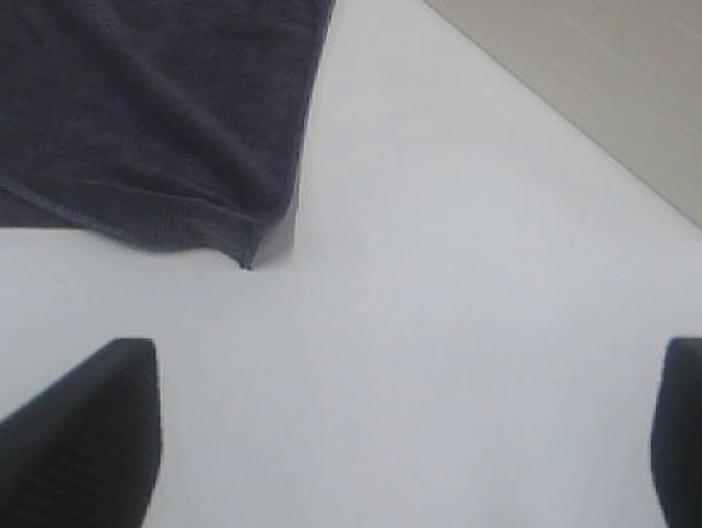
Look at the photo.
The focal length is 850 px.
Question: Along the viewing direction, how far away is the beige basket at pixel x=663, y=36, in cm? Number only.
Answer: 35.1

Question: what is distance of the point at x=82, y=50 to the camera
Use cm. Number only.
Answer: 50.2

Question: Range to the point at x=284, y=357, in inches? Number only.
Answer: 15.4

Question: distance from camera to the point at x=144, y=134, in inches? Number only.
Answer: 18.3

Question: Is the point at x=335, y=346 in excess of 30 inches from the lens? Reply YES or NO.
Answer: NO

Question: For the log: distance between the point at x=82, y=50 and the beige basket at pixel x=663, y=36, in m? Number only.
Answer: 0.328

